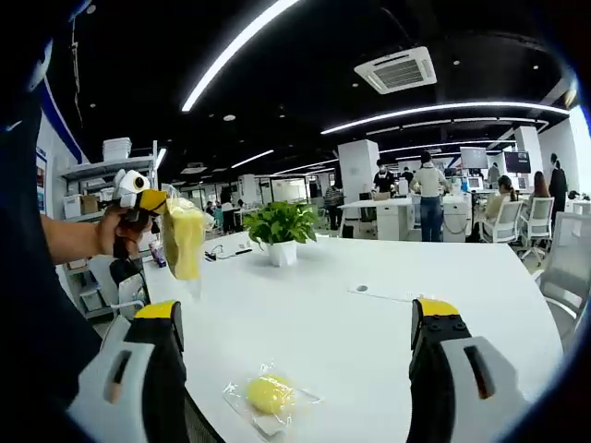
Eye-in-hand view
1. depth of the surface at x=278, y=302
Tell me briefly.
About 0.61 m from the camera.
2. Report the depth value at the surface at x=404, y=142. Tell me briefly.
5.46 m from the camera.
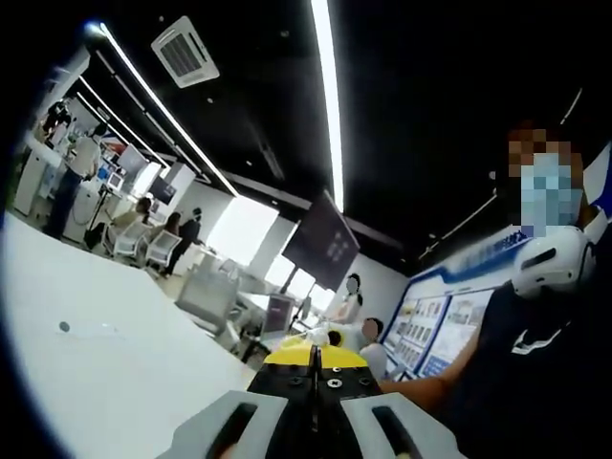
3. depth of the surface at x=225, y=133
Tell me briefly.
About 2.99 m from the camera.
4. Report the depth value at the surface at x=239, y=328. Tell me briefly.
2.15 m from the camera.
